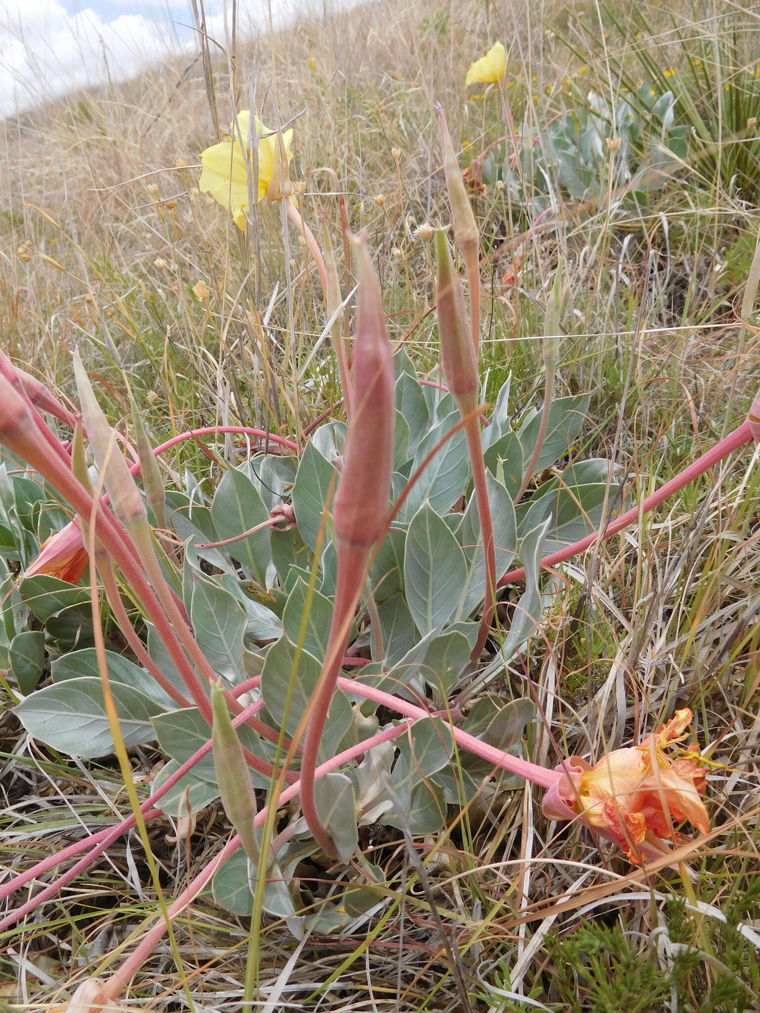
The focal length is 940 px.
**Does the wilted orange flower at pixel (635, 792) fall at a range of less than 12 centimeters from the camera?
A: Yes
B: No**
B: No

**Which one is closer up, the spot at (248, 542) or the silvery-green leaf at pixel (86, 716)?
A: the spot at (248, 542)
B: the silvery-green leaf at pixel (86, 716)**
B: the silvery-green leaf at pixel (86, 716)

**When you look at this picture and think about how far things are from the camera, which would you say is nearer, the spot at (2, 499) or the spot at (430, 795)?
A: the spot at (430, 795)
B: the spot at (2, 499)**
A: the spot at (430, 795)

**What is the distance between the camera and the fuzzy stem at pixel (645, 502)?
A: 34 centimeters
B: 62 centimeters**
A: 34 centimeters

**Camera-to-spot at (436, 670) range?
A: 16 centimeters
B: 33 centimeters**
B: 33 centimeters

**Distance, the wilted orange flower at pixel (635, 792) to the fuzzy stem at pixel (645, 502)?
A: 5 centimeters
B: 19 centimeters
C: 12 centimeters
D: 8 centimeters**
C: 12 centimeters

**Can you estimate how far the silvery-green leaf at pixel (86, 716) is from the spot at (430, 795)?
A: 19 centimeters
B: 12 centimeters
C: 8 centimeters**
B: 12 centimeters

